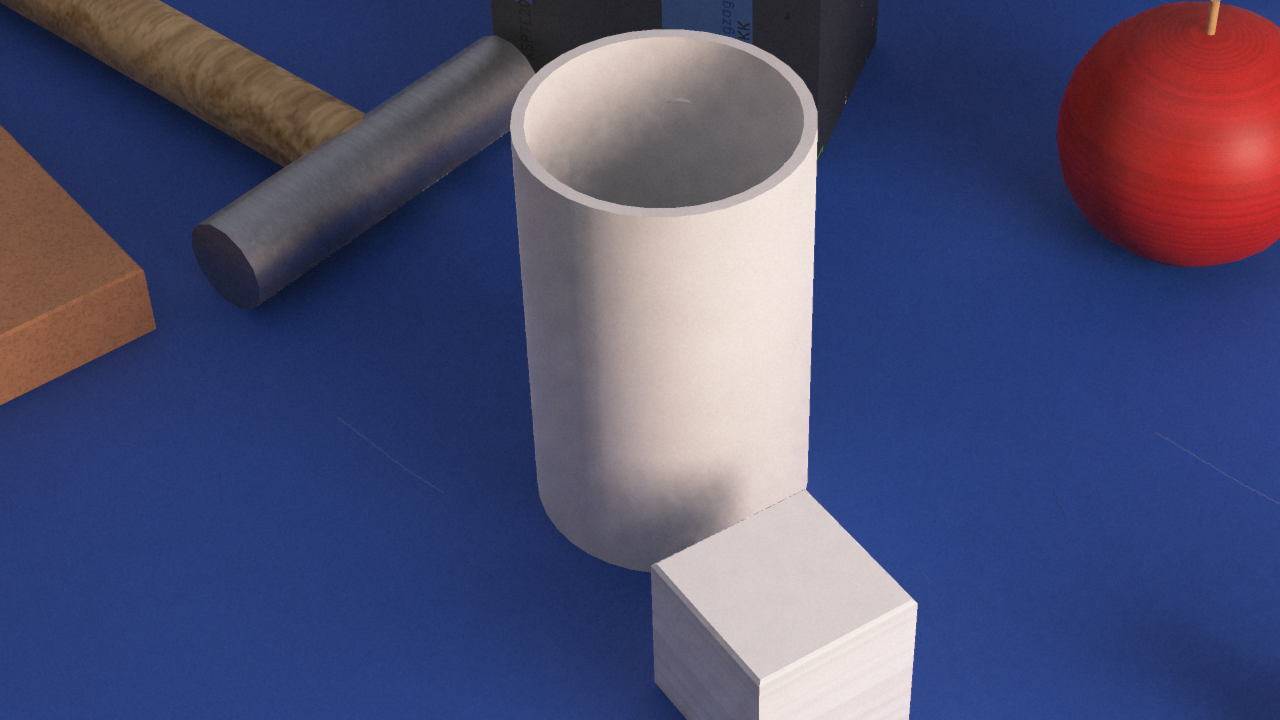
Is the mug seen at 665,293 less than 120 centimetres from the camera?
A) No B) Yes
B) Yes
I'd like to know the distance between the mug seen at 665,293 and the cube seen at 782,623.
A) 7.5 centimetres B) 4.5 centimetres C) 1.6 centimetres D) 2.7 centimetres
A) 7.5 centimetres
Which is nearer in depth, the cube seen at 782,623 or the hammer seen at 296,132?
A) the hammer B) the cube
B) the cube
From the hammer seen at 296,132, how far is the spot at 1202,111?
A) 24.7 centimetres B) 46.9 centimetres
A) 24.7 centimetres
